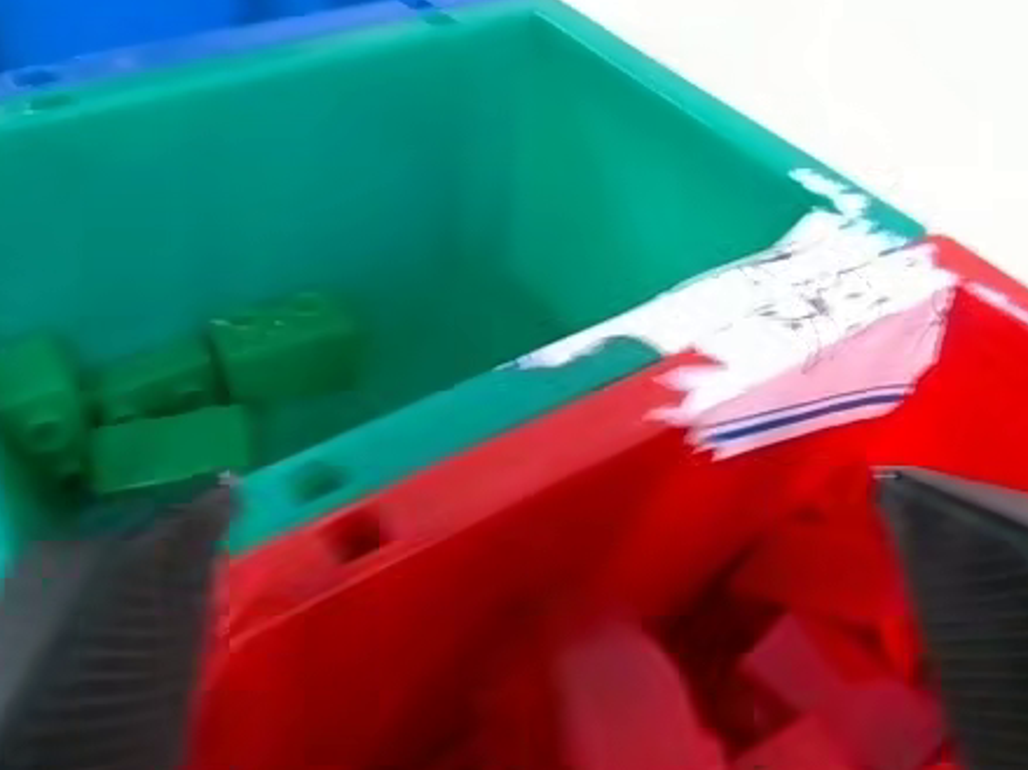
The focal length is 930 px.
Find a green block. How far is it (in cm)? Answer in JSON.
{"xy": [291, 347], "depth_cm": 22.2}
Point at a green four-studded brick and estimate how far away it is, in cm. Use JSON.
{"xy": [172, 380], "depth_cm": 21.3}
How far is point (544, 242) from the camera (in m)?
0.252
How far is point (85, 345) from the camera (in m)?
0.201
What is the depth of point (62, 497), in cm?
18.9
